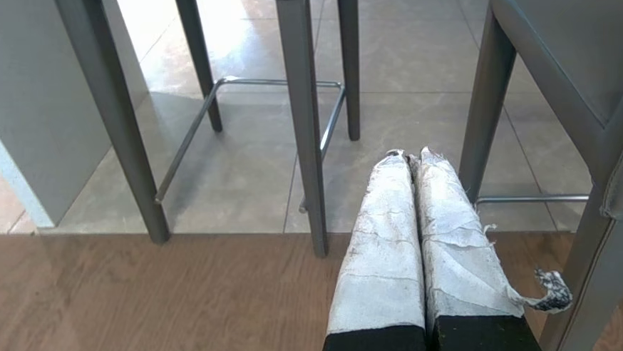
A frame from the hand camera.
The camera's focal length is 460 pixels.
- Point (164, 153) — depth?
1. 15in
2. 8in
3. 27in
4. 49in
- 4. 49in
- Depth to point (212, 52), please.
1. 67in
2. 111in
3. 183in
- 1. 67in
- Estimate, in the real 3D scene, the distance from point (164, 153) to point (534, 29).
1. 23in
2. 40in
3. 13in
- 2. 40in
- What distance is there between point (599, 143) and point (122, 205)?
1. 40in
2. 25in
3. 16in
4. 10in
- 1. 40in
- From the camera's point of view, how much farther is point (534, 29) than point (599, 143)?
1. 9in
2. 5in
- 2. 5in
